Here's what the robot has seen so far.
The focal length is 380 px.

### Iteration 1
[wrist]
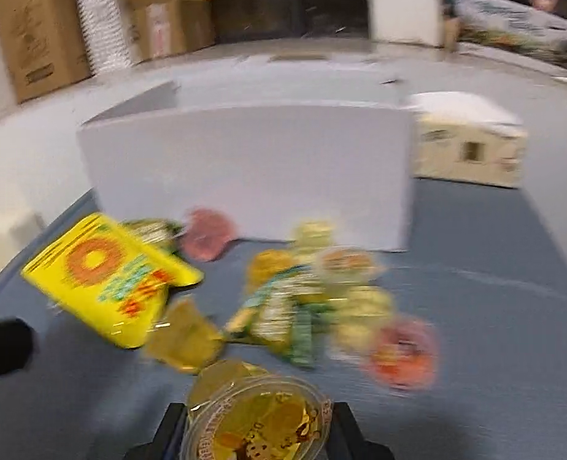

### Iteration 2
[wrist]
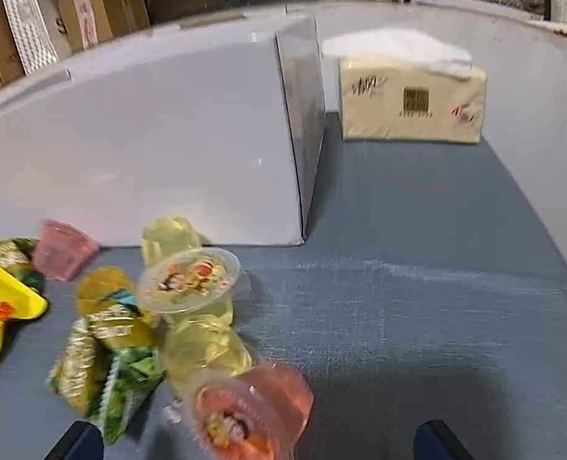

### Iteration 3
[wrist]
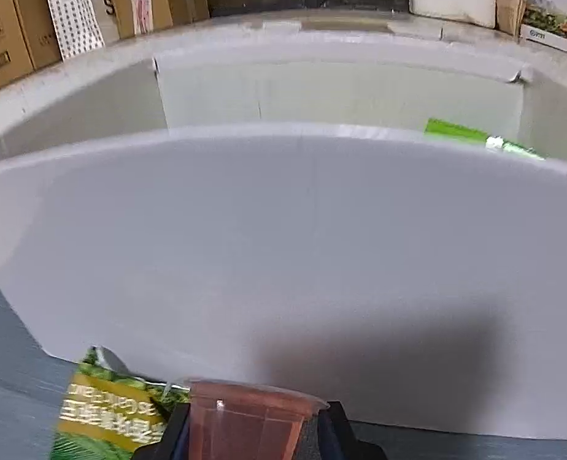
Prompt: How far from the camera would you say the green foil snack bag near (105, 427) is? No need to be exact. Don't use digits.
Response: twelve centimetres

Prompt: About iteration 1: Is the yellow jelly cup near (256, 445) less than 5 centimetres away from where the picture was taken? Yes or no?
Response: no

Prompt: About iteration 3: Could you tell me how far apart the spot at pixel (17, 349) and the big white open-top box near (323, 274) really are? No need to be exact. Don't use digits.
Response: twenty centimetres

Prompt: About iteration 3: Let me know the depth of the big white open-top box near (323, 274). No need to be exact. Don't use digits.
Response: nine centimetres

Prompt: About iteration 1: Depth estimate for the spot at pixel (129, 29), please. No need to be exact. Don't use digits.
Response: eighty-two centimetres

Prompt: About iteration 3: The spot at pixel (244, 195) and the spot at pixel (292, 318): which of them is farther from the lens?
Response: the spot at pixel (292, 318)

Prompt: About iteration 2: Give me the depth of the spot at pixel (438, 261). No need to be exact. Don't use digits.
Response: twenty centimetres

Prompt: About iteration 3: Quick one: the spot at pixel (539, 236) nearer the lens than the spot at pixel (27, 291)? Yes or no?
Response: yes

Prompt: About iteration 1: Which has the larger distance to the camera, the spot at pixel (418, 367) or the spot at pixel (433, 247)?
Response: the spot at pixel (433, 247)

